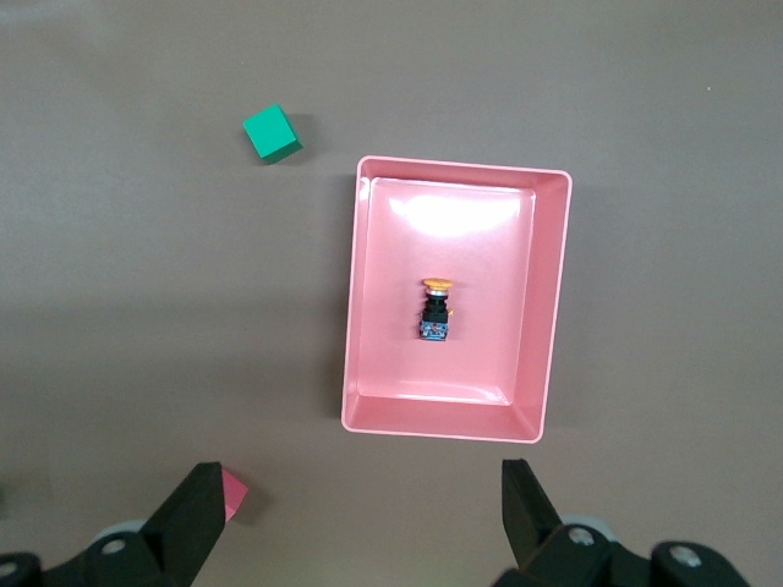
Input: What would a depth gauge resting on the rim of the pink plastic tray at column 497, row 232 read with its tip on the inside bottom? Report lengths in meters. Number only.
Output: 0.09
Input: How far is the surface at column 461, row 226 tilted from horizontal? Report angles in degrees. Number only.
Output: 1
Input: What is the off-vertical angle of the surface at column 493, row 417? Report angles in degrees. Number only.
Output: 5
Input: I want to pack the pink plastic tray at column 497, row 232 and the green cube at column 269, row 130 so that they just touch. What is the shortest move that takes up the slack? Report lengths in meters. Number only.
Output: 0.09
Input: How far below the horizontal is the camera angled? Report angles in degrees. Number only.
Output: 83
